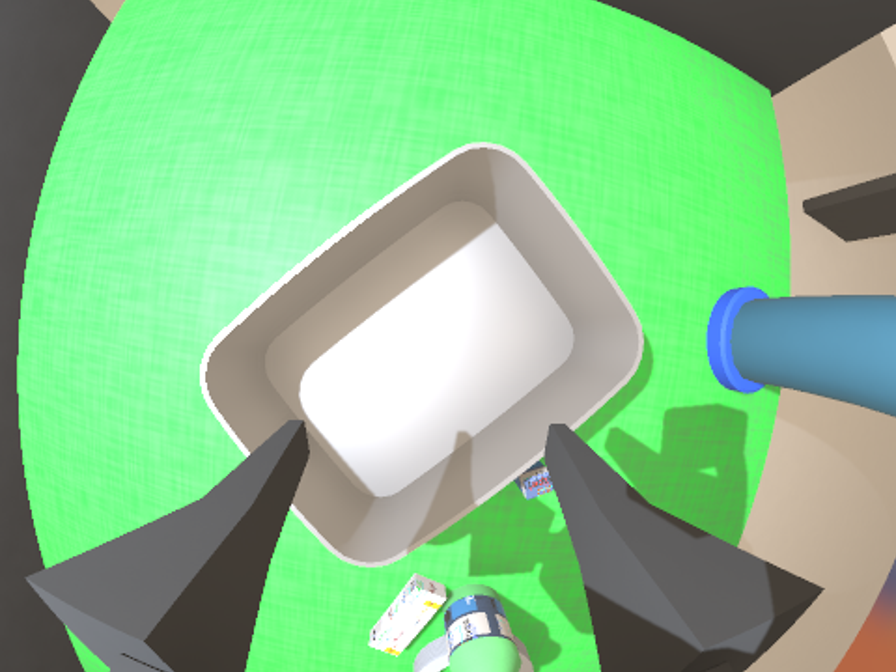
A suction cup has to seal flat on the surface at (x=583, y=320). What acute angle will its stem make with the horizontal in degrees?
0 deg
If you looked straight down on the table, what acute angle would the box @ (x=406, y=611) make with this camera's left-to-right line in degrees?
60 deg
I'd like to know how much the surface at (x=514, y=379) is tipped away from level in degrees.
0 deg
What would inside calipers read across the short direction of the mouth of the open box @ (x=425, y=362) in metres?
0.133 metres
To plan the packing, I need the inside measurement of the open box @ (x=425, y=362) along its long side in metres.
0.185 metres
